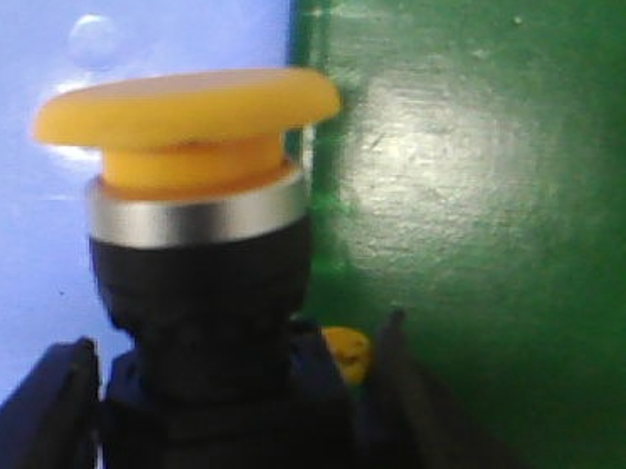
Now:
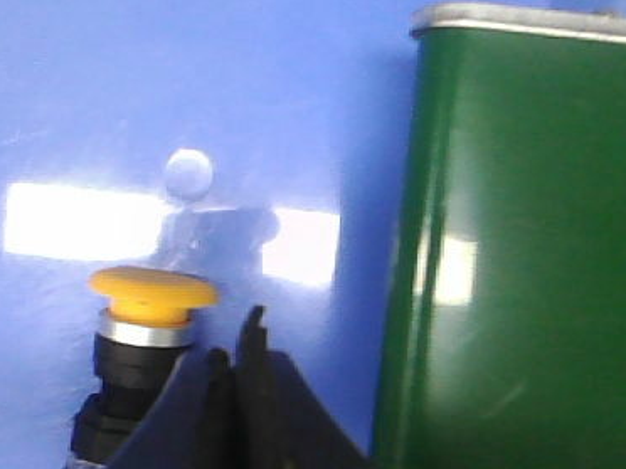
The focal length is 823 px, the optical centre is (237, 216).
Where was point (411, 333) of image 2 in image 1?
hidden
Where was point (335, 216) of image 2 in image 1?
hidden
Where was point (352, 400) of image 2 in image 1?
hidden
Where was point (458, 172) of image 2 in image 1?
[340, 20]
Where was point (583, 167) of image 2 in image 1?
[472, 10]
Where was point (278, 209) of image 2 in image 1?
hidden
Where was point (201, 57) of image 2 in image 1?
out of view
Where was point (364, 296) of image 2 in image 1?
hidden
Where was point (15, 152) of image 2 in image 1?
out of view
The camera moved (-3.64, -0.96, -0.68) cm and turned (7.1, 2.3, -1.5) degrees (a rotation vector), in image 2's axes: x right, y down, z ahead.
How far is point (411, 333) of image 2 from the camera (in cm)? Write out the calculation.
In image 1: hidden, so can't triangulate
Estimated depth ≈ 20.0 cm
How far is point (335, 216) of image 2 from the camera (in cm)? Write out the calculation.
In image 1: hidden, so can't triangulate
Estimated depth ≈ 26.0 cm
